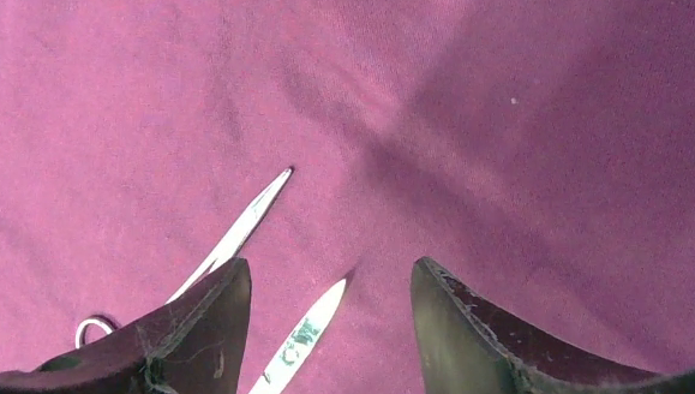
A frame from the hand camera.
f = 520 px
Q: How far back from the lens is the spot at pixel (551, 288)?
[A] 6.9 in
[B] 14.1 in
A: [A]
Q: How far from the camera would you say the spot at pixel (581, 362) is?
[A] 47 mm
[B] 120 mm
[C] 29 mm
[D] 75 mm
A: [D]
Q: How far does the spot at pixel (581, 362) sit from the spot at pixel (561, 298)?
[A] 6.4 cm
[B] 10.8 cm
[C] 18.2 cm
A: [B]
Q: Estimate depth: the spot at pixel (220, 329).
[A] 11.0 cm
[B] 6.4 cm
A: [A]
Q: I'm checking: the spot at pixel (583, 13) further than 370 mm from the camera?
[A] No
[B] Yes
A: [A]
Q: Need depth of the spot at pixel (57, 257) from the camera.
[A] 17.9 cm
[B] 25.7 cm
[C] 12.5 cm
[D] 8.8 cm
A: [B]
